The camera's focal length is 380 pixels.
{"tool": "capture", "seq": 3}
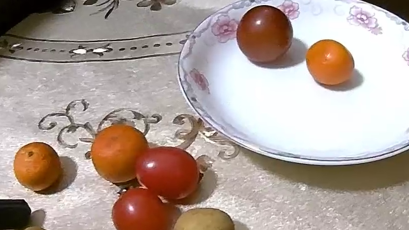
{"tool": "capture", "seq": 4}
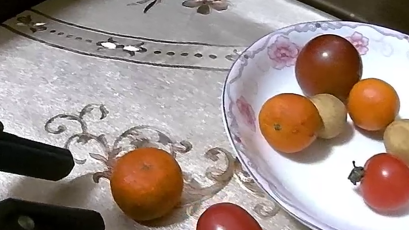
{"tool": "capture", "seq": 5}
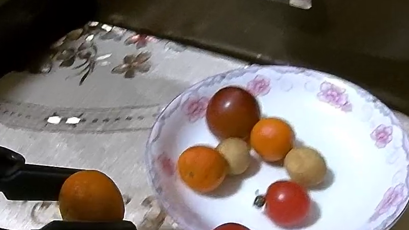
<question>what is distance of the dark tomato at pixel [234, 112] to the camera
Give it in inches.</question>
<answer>10.2in</answer>
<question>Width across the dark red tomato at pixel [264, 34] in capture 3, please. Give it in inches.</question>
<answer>1.6in</answer>
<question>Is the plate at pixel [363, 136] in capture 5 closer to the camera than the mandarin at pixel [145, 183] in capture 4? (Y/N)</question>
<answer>N</answer>
